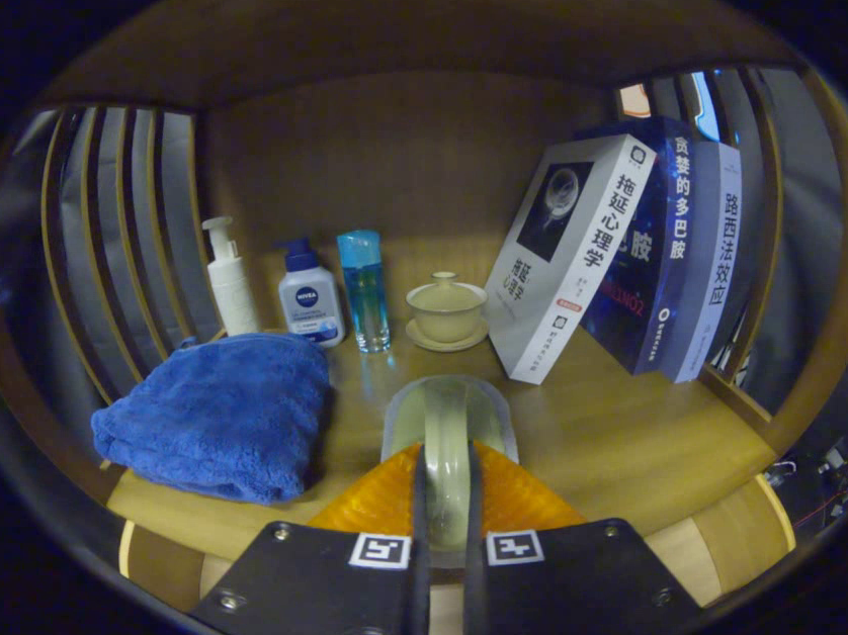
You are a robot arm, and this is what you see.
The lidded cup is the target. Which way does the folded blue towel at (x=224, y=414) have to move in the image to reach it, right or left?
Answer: right
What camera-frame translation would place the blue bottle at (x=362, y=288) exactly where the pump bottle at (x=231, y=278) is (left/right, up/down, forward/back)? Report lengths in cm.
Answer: left by 15.3; up by 1.7; back by 1.2
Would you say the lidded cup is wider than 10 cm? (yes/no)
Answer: no
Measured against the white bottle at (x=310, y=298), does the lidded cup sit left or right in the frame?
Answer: right
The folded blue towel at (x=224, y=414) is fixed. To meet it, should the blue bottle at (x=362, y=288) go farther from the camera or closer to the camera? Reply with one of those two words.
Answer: closer
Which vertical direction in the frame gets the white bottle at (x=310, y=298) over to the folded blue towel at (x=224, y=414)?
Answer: down
